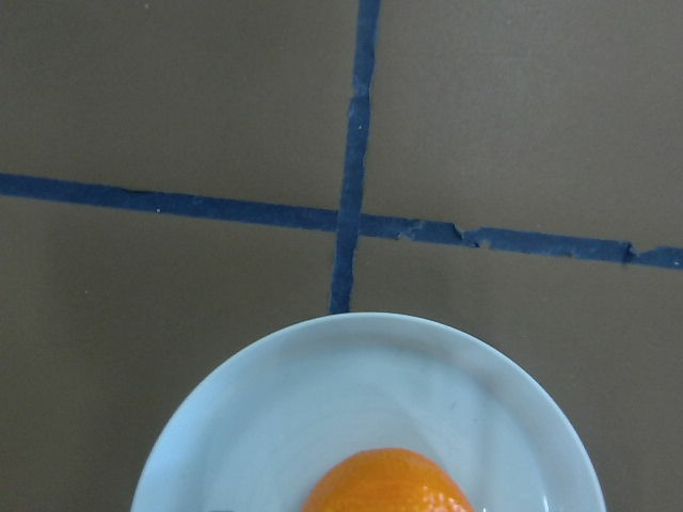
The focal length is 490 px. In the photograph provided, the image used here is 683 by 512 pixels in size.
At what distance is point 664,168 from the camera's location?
0.223m

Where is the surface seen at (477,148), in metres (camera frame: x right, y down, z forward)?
(0.061, -0.048, 0.223)

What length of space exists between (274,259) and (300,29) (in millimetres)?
107

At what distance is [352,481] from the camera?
190 millimetres

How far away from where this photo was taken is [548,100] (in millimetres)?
225

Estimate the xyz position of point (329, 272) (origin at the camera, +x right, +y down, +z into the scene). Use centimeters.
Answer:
(-0.6, 0.8, 21.8)

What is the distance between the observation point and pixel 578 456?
196mm

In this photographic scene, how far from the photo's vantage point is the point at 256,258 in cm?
21.8

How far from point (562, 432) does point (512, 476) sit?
1.10 inches

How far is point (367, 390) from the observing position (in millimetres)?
209

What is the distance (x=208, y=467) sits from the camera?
0.205m

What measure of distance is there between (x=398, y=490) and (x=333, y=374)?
51 mm

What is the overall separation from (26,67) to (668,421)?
0.327 meters

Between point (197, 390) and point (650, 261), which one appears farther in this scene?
point (650, 261)

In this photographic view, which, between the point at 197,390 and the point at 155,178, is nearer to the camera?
the point at 197,390

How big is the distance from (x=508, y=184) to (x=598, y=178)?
4.1 centimetres

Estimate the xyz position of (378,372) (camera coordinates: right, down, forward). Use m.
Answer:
(0.015, 0.050, 0.208)

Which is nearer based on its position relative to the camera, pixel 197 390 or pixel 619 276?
pixel 197 390

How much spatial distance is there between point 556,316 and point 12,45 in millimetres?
275

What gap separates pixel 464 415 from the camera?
0.681ft

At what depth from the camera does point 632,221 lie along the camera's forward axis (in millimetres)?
221
